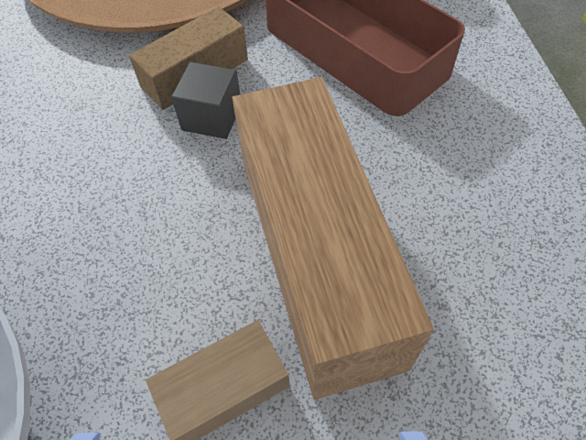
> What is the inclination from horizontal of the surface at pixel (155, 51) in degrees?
about 0 degrees
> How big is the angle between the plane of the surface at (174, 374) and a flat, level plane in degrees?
about 0 degrees
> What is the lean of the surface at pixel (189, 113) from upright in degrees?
about 0 degrees
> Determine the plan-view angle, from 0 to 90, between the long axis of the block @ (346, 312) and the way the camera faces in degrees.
about 13 degrees
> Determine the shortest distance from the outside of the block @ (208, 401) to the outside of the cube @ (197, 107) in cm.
about 15 centimetres
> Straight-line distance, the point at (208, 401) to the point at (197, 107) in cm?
about 20 centimetres
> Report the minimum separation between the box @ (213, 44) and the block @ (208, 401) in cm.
about 20 centimetres
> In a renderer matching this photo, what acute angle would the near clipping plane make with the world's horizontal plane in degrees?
about 31 degrees
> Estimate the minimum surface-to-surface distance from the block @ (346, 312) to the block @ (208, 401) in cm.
about 1 centimetre
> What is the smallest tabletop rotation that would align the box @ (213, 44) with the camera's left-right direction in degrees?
about 41 degrees
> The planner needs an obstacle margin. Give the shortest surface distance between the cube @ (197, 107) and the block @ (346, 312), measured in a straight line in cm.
about 3 centimetres
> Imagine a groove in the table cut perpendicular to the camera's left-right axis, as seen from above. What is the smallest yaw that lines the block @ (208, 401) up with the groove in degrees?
about 63 degrees
